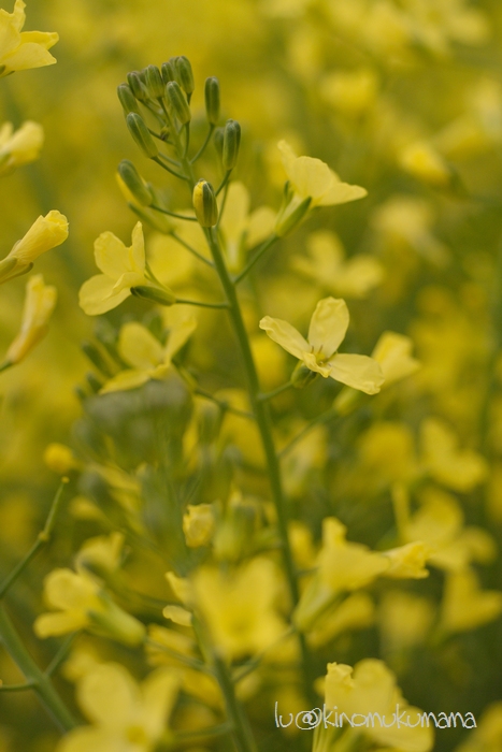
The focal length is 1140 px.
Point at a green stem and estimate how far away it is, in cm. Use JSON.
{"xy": [256, 258], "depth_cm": 17.6}
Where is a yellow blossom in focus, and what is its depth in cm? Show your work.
Pixel: (327, 347)
Edge pixels: (266, 316), (381, 384)
Span in the image = √((381 - 266)² + (384 - 316)²) = 134 px
Physical span ≈ 2.0 cm
Distance = focal length · physical span / span in the image = 1140 · 2.0 / 134 = 17.0 cm
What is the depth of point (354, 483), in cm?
23.1
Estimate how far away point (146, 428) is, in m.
0.18
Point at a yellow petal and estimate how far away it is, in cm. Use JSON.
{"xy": [328, 326], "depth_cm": 17.8}
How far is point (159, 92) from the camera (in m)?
0.17
